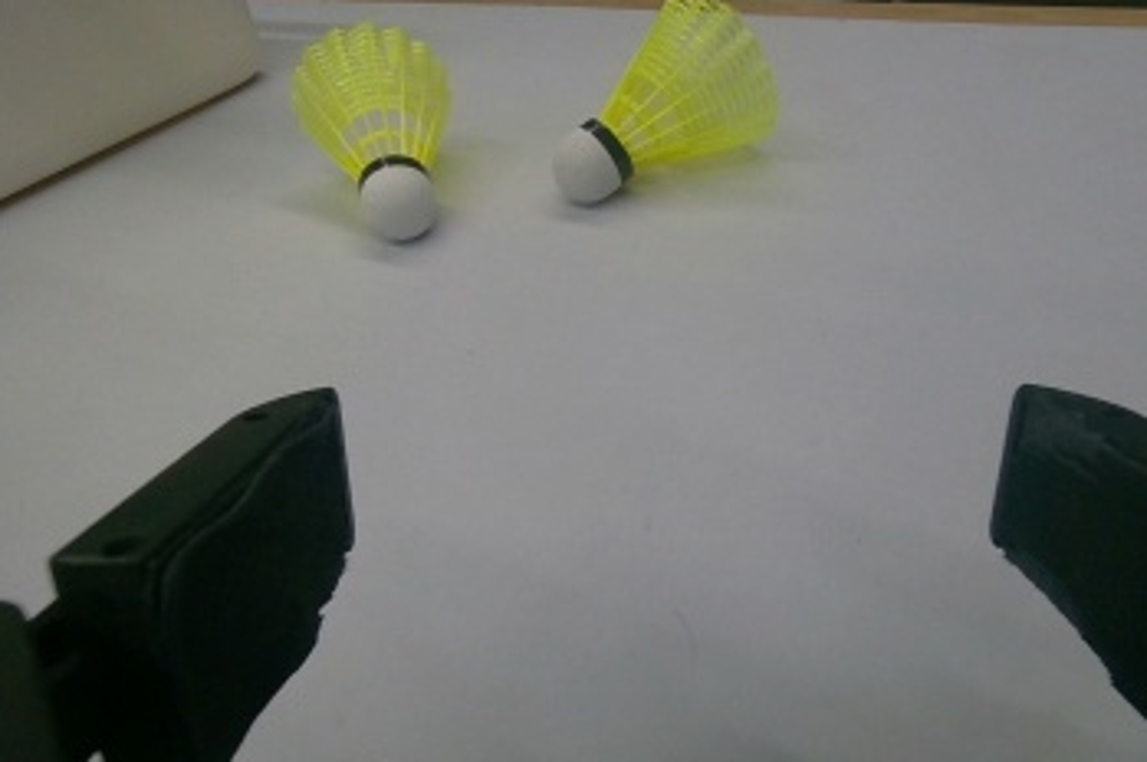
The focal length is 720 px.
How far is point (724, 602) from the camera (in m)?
0.145
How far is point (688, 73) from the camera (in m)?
0.253
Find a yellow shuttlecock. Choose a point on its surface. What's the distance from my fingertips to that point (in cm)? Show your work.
Where the fingertips would meet: pixel (666, 409), depth ≈ 11.2 cm
Yellow shuttlecock: pixel (373, 96), depth ≈ 26.6 cm
Forward = object depth − fingertip depth = 26.6 − 11.2 = 15.4 cm
Right of the fingertips ≈ -9.7 cm
Down from the fingertips ≈ -10.8 cm
Distance = √(forward² + right² + down²) = √(15.4² + (-9.7)² + (-10.8)²) = 21.2 cm
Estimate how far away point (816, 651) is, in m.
0.135
